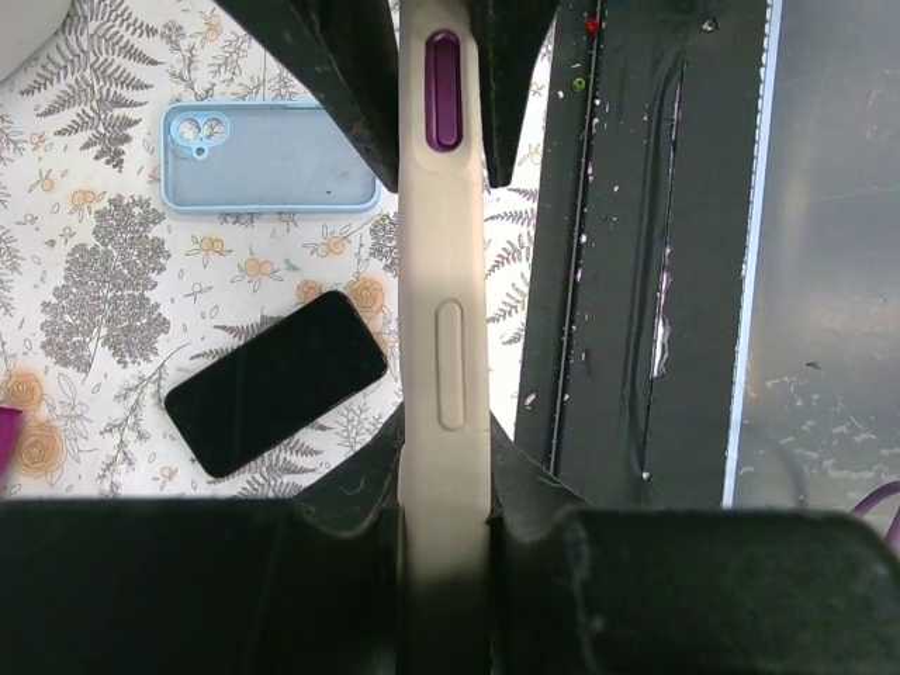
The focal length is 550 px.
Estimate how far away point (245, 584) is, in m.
0.036
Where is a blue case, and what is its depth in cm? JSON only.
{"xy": [235, 155], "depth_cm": 38.4}
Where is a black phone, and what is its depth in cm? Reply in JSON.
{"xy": [270, 387], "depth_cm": 37.8}
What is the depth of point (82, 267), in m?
0.383
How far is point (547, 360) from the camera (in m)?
0.393
